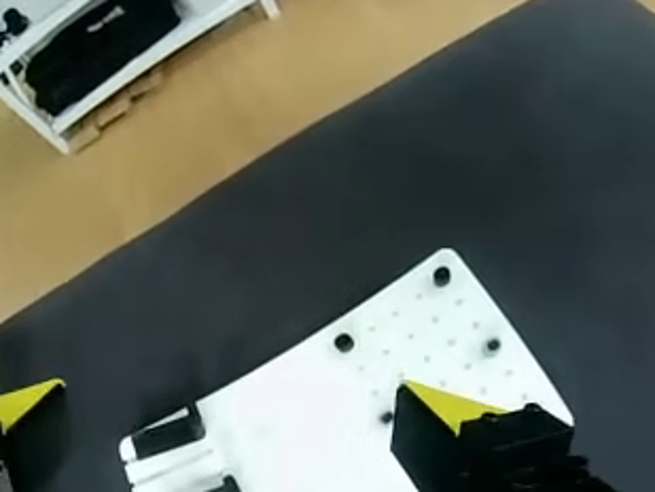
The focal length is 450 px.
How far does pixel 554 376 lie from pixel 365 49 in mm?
1496

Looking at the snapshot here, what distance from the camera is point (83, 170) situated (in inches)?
66.48

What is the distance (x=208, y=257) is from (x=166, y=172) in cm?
128.3

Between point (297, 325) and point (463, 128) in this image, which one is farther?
point (463, 128)

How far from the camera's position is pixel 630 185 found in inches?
11.78

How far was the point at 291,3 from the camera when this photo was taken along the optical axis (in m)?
1.802

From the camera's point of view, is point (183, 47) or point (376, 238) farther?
point (183, 47)

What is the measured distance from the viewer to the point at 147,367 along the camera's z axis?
0.344 meters

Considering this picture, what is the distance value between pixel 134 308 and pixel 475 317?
28.6 centimetres

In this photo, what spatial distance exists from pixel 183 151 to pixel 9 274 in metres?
0.932

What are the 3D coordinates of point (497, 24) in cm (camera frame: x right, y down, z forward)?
(18.8, -22.7, 40.9)

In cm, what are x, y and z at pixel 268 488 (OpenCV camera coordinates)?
(-3.4, 16.4, 27.0)

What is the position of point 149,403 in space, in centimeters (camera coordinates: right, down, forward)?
(-14.0, 13.0, 32.8)

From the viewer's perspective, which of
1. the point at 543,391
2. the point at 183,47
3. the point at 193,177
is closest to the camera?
the point at 543,391

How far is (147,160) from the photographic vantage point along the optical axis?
62.80 inches

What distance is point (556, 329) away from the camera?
0.902 ft

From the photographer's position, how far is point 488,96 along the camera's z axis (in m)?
0.372

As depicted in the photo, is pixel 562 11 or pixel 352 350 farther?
pixel 562 11

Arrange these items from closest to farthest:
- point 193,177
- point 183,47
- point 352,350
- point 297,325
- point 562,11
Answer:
point 352,350 → point 297,325 → point 562,11 → point 193,177 → point 183,47

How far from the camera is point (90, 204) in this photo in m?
1.578

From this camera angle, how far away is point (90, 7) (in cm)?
166.7

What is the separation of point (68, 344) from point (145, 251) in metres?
0.122

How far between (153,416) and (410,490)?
0.205 m
